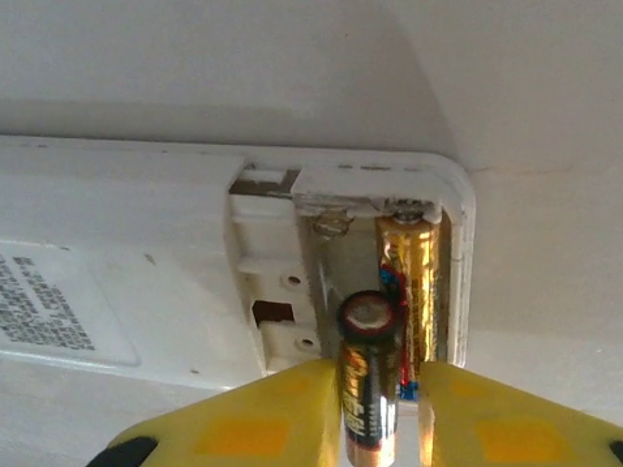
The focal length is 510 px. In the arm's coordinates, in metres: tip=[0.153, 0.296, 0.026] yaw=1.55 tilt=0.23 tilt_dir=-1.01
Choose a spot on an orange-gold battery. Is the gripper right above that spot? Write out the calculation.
Orange-gold battery: pixel (409, 243)
Where the gripper would land: (381, 384)
Gap right in the picture ≈ 0.003 m
Gap up in the picture ≈ 0.033 m
Picture right, in the arm's axes = (cos(yaw), sin(yaw)) = (cos(1.55), sin(1.55)) = (0.021, 1.000)
Picture up, in the arm's axes = (-sin(yaw), cos(yaw)) = (-1.000, 0.021)
Move = gap right * picture right + gap up * picture up = 0.003 * (0.021, 1.000) + 0.033 * (-1.000, 0.021) = (-0.033, 0.004) m
Goal = tip + move = (0.153, 0.296) + (-0.033, 0.004) = (0.120, 0.300) m
Distance to move = sqrt((-0.033)^2 + 0.004^2) = 0.033 m
Lined up (within 0.02 m)? 0.033 >= 0.02, so no
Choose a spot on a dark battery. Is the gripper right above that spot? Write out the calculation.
Dark battery: pixel (369, 317)
Where the gripper would land: (381, 384)
Gap right in the picture ≈ -0.001 m
Gap up in the picture ≈ 0.021 m
Picture right, in the arm's axes = (cos(yaw), sin(yaw)) = (cos(1.55), sin(1.55)) = (0.021, 1.000)
Picture up, in the arm's axes = (-sin(yaw), cos(yaw)) = (-1.000, 0.021)
Move = gap right * picture right + gap up * picture up = -0.001 * (0.021, 1.000) + 0.021 * (-1.000, 0.021) = (-0.021, -0.001) m
Goal = tip + move = (0.153, 0.296) + (-0.021, -0.001) = (0.132, 0.295) m
Distance to move = sqrt((-0.021)^2 + (-0.001)^2) = 0.021 m
Lined up (within 0.02 m)? 0.021 >= 0.02, so no
